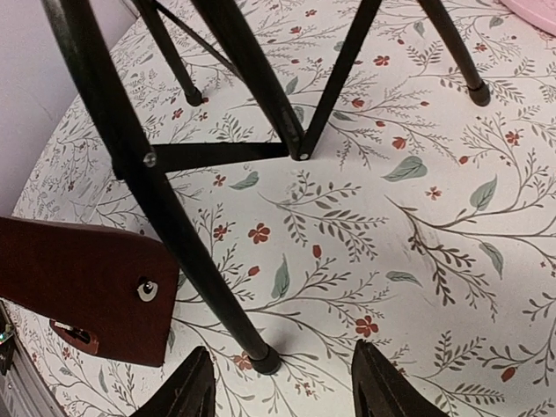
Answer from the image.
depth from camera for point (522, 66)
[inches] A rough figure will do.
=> The depth is 8 inches.
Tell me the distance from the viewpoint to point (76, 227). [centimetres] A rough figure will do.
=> Around 17 centimetres.
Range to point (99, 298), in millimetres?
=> Estimated at 172 millimetres.
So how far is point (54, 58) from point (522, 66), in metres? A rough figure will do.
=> Just about 0.84 metres.
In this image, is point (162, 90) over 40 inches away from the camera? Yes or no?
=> No
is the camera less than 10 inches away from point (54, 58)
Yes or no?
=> No
